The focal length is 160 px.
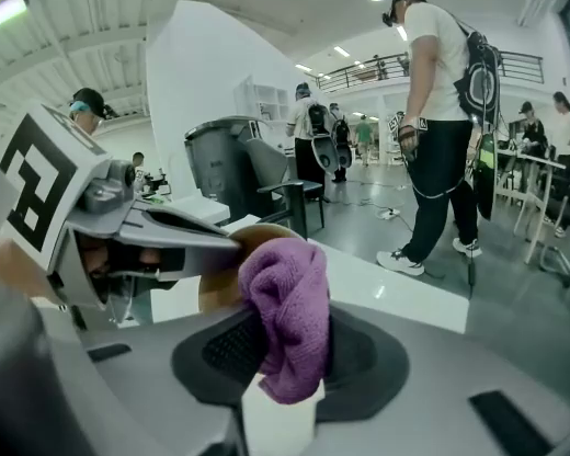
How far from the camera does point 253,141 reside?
3.237ft

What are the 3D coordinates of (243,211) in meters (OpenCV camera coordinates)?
(-0.329, -0.134, 1.291)

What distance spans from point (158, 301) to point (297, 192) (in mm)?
387

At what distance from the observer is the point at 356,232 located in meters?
1.33

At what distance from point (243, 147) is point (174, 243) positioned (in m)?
1.23

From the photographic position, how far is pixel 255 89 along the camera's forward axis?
1.89 metres

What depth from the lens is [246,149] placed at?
1142 millimetres

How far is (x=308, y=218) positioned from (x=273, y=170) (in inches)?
31.89

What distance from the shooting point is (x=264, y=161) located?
1025 mm

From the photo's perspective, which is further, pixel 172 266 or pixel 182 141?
pixel 182 141

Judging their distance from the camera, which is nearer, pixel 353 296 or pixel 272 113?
pixel 353 296

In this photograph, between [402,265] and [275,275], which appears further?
[402,265]

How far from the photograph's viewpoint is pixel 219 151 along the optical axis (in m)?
1.08

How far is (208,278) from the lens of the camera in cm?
14.4

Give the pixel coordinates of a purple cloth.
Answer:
(292, 317)

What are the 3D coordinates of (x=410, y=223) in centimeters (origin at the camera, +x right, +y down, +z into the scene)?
(115.6, -3.1, 129.5)

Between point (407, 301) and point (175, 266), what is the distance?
306 mm

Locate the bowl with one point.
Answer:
(221, 291)

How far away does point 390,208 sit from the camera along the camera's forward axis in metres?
1.50
